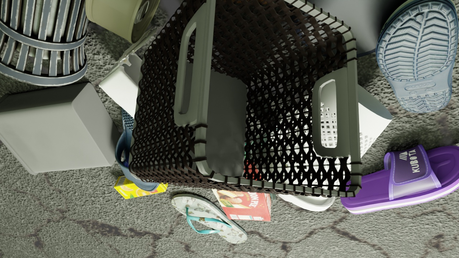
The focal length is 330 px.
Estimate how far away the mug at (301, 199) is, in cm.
76.5
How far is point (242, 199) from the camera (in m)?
0.75
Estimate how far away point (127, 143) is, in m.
0.71
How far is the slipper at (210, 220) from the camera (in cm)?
94.2
